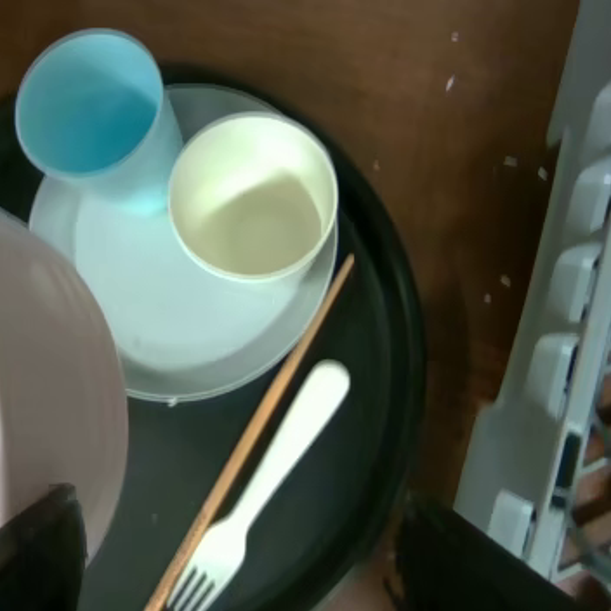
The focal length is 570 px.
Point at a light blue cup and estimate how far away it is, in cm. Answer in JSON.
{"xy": [98, 132], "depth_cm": 32.5}
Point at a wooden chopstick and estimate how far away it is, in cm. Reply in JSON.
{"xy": [275, 391], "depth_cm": 32.0}
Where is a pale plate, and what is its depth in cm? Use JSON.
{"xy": [205, 328], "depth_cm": 33.6}
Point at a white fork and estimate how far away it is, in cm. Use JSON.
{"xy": [214, 565], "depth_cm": 30.8}
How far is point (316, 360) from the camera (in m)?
0.322
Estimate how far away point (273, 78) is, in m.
0.360
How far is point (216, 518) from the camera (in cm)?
31.5
